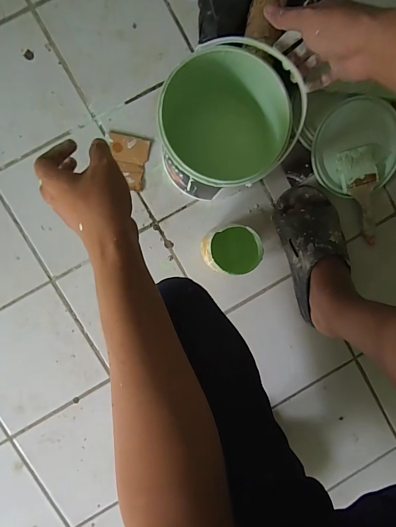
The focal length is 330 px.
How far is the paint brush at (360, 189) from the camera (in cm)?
61.9
